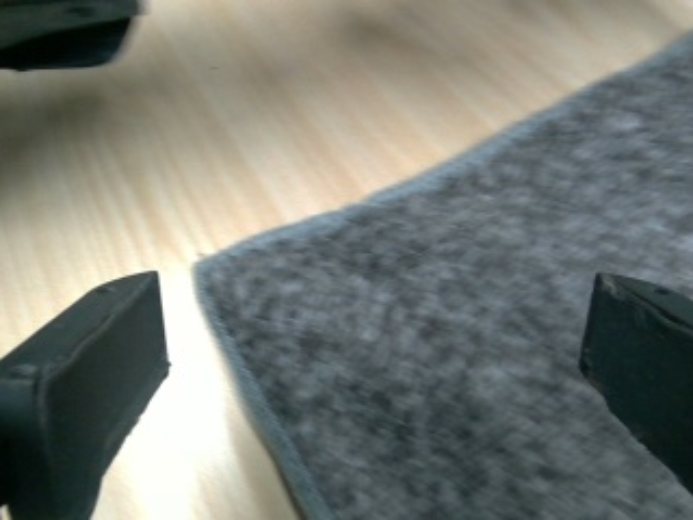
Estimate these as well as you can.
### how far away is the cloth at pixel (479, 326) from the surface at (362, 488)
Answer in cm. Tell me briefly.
Somewhere around 5.6 centimetres.

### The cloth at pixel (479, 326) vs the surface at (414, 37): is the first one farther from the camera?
no

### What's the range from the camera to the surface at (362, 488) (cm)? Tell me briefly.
12.2 centimetres.

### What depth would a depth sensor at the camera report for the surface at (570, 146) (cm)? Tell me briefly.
I'd estimate 16.5 centimetres.

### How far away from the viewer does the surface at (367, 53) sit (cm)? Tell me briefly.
Close to 18.5 centimetres.

